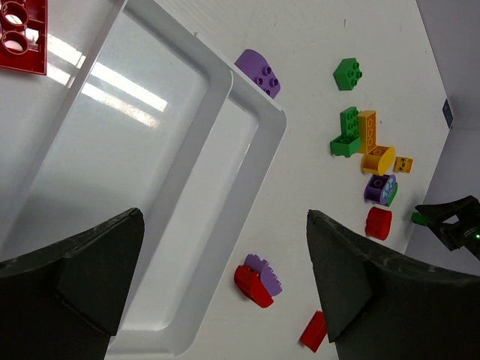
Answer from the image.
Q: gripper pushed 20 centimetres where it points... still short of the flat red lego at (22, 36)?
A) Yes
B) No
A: B
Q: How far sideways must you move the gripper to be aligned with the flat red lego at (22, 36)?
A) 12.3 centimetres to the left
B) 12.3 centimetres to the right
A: A
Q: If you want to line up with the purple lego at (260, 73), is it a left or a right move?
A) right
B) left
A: A
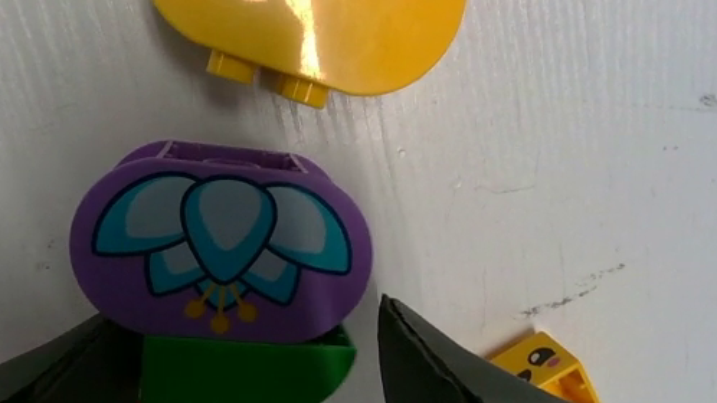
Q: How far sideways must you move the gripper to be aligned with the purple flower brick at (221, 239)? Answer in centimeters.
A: 0.6 centimetres to the left
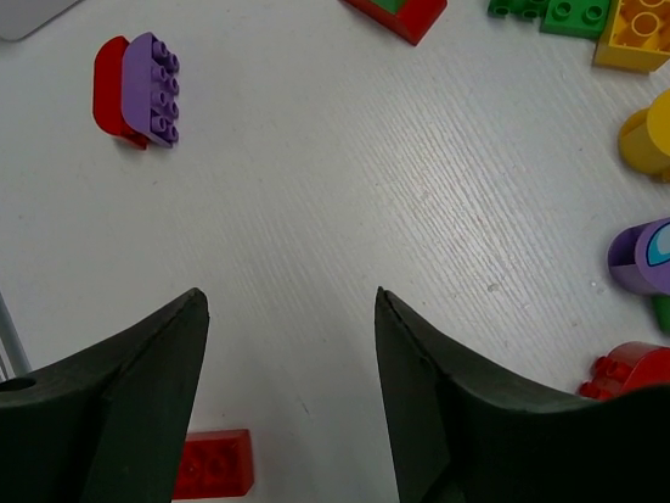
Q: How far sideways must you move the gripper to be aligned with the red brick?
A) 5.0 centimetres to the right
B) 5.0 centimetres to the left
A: B
